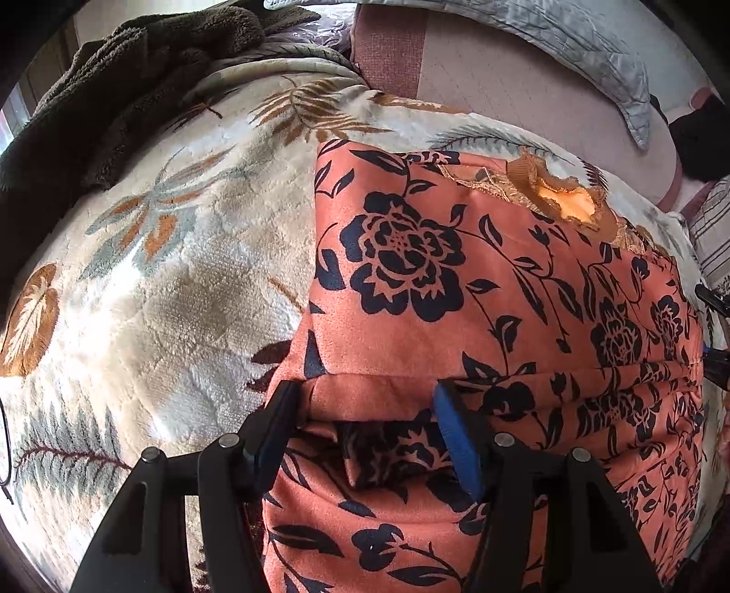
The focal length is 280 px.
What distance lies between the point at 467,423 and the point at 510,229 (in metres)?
0.145

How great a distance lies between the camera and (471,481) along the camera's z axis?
0.224ft

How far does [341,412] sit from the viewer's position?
10.5 cm

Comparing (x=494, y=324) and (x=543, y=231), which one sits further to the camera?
(x=543, y=231)

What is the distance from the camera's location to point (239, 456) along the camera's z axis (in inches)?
2.74

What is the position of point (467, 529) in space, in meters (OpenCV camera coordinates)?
(0.050, 0.104, 0.098)

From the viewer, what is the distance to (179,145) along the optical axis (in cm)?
19.7

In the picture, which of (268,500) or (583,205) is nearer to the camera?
(268,500)

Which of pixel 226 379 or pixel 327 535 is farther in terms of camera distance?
pixel 226 379

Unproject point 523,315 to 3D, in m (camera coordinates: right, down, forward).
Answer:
(0.088, 0.001, 0.137)

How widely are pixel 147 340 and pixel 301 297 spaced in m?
0.087

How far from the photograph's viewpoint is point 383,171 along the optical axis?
0.160 meters

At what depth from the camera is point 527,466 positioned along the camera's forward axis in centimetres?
6.1

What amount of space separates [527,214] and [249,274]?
20.3cm

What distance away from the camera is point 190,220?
150mm

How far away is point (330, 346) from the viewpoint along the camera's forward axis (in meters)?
0.114

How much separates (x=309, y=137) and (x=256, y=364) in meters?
0.202

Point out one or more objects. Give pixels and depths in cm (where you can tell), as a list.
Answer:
- grey quilted pillow (593, 41)
- garment (479, 297): 13.7 cm
- dark brown fuzzy throw (114, 91)
- pinkish mattress (524, 86)
- cream fleece blanket (182, 297): 12.2 cm
